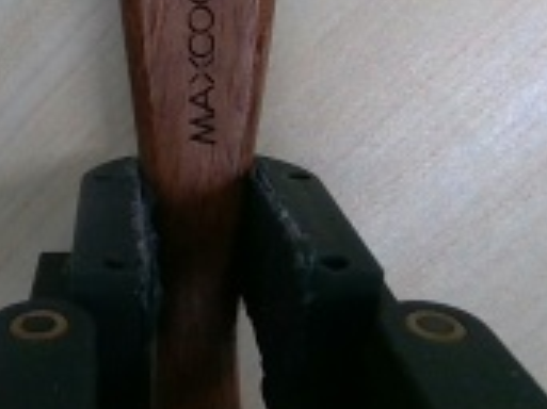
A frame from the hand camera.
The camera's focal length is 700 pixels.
sensor-to-dark wooden spoon located at x=199, y=30 distance	8.4 centimetres.
sensor-to-surface at x=187, y=266 distance	8.9 centimetres.
sensor-to-surface at x=187, y=276 distance	8.9 centimetres.
sensor-to-surface at x=126, y=327 distance	7.2 centimetres.
sensor-to-surface at x=4, y=17 distance	10.1 centimetres.
sensor-to-surface at x=215, y=52 distance	8.5 centimetres.
distance camera to the surface at x=382, y=49	11.3 centimetres.
